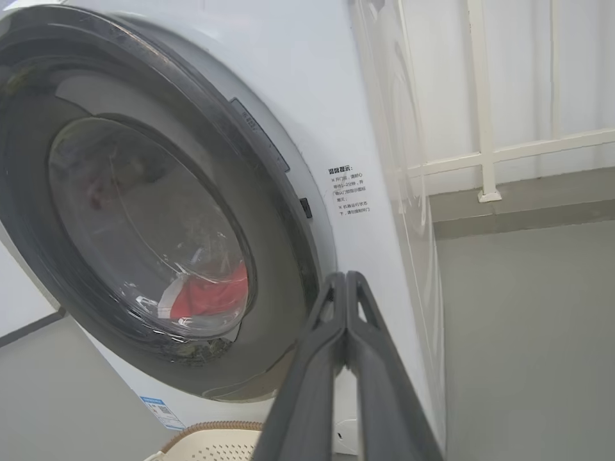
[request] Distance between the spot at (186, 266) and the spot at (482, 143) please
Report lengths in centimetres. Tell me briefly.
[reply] The distance is about 77.1 cm.
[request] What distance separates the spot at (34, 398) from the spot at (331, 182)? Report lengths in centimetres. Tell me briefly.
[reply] Close to 119.3 cm.
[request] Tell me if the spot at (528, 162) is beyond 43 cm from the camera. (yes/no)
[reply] Yes.
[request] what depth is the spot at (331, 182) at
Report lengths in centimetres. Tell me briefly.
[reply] Roughly 27.3 cm.
